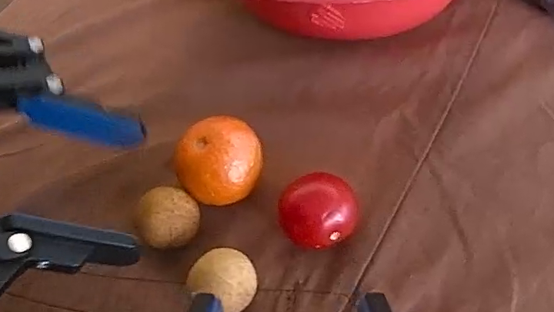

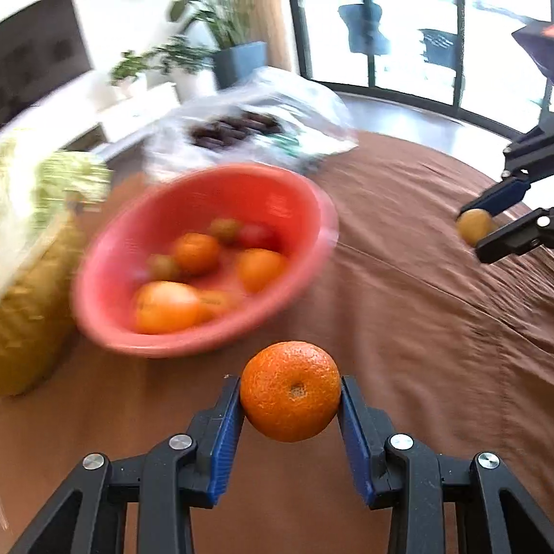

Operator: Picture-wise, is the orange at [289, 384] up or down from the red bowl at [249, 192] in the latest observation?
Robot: down
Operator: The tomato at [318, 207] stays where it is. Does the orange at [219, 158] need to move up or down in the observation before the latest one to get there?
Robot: down
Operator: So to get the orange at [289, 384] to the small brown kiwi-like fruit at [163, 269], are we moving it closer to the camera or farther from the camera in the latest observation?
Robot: farther
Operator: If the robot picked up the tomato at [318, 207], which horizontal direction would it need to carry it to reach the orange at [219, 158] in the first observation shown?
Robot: left
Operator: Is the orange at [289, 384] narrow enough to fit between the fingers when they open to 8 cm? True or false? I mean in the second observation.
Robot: true
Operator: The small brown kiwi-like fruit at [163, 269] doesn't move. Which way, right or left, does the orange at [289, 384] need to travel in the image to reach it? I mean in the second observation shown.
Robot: left
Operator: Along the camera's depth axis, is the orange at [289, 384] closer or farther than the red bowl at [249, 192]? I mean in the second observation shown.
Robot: closer
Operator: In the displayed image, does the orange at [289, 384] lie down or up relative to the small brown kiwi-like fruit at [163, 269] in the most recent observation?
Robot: down
